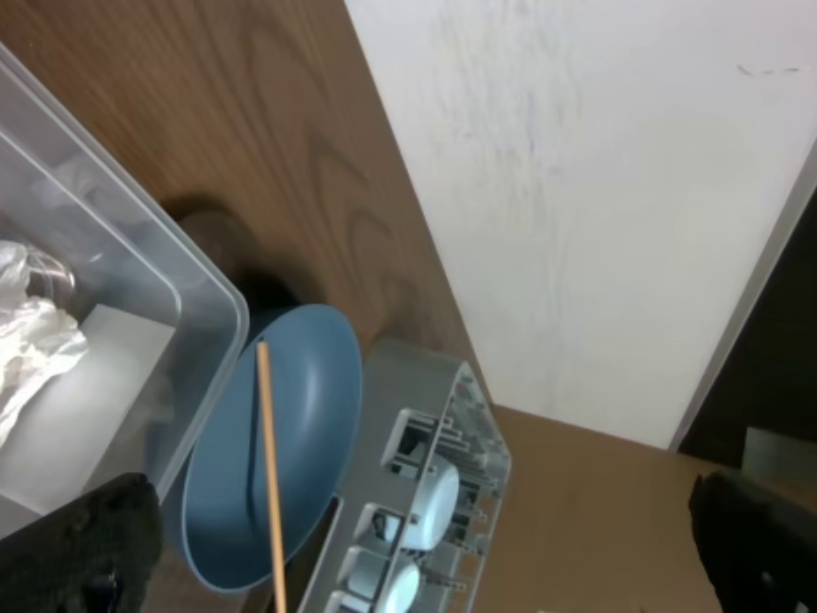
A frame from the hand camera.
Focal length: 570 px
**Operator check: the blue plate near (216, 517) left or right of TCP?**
left

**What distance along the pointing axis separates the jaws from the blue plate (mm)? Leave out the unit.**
228

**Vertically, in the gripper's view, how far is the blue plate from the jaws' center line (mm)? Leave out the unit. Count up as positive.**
-251

